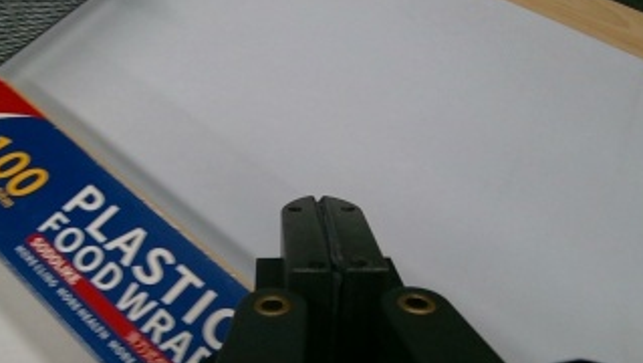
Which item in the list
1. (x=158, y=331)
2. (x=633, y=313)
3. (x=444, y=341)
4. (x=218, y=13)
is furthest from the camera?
(x=218, y=13)

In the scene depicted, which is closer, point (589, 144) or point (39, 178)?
point (39, 178)

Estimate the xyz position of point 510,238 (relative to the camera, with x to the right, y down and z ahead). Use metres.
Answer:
(0.097, 0.030, 0.233)

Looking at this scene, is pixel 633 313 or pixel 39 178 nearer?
pixel 39 178

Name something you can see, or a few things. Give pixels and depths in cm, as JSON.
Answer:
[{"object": "box", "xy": [59, 224], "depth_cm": 15.6}]

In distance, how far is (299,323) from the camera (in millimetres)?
65

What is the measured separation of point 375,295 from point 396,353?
0.014 metres

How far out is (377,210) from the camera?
23.4cm

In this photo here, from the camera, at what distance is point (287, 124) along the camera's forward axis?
25.6 centimetres

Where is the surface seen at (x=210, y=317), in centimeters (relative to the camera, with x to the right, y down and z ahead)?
(-3.7, 4.6, 14.3)

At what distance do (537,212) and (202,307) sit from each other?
184mm

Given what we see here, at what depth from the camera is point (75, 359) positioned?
18.1 cm

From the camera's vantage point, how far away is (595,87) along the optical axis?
29.0 cm

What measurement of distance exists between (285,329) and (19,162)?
160 millimetres

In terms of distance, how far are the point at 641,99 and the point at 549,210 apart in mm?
108

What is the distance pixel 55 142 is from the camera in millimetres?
174

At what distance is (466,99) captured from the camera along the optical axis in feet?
0.907

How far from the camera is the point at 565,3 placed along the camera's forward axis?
13.69 inches
